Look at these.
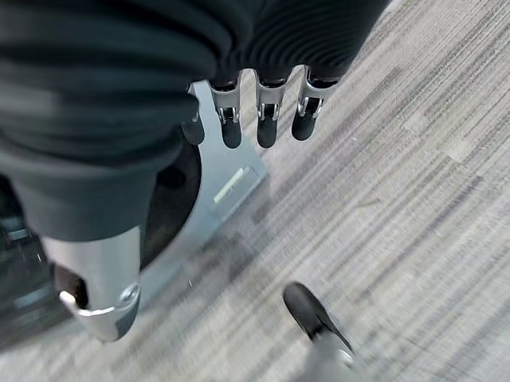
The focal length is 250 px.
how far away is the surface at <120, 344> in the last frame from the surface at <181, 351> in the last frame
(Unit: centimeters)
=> 17.9
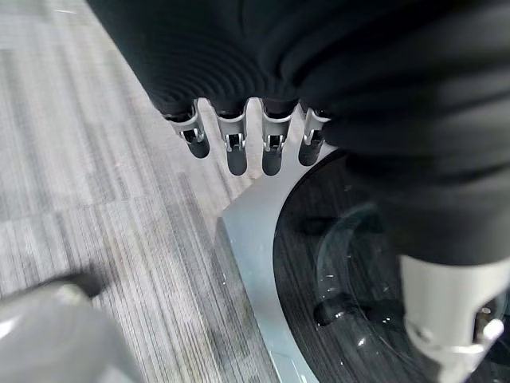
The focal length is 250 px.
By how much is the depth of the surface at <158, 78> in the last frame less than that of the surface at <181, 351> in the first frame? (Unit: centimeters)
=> 53.6
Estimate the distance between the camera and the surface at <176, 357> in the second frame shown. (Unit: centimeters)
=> 54.6
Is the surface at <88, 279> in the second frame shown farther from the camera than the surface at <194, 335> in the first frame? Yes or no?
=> No.
